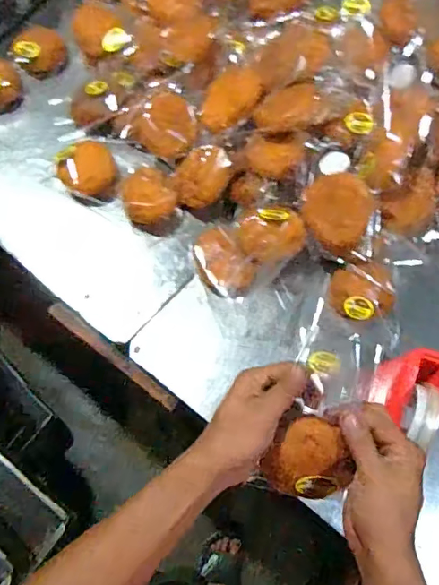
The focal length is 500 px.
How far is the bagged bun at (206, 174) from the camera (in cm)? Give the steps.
Opposite edges: (202, 146), (201, 210)
Physical size ~ 9.9 cm
Size in pixels = sqrt((202 - 201)**2 + (210 - 146)**2) = 64 px
Depth = focal length * physical size / size in pixels = 500 * 9.9 / 64 = 77.3 cm
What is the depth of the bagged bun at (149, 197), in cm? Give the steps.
Opposite edges: (149, 167), (149, 228)
Physical size ~ 9.6 cm
Size in pixels = 228 - 167 = 61 px
Depth = focal length * physical size / size in pixels = 500 * 9.6 / 61 = 78.7 cm
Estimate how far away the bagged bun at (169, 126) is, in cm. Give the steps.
Opposite edges: (183, 98), (147, 151)
Physical size ~ 10.1 cm
Size in pixels = sqrt((183 - 147)**2 + (151 - 98)**2) = 64 px
Depth = focal length * physical size / size in pixels = 500 * 10.1 / 64 = 78.9 cm
